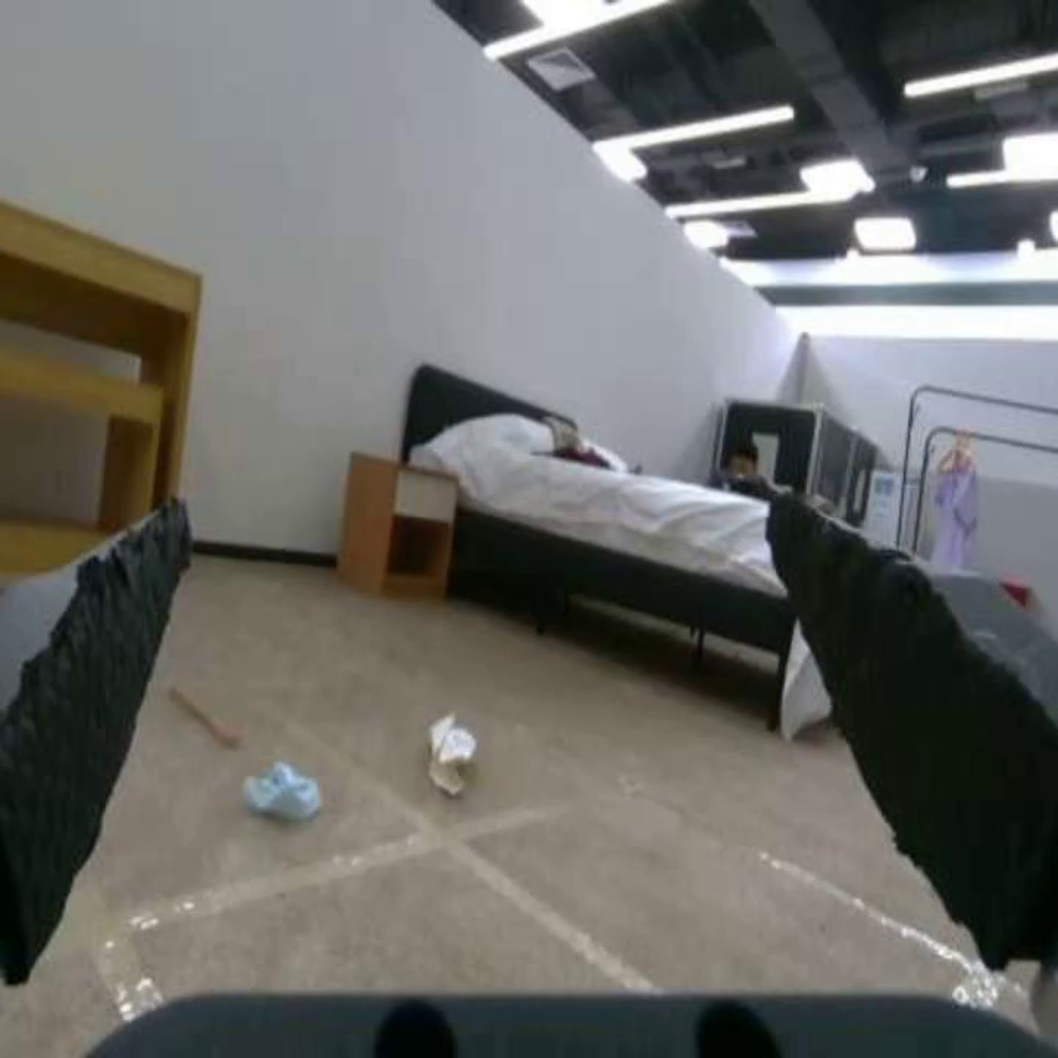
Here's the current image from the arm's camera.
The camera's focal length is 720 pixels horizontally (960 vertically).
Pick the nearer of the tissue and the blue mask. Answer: the blue mask
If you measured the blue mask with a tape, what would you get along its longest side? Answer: around 12 centimetres
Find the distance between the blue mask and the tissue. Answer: around 37 centimetres
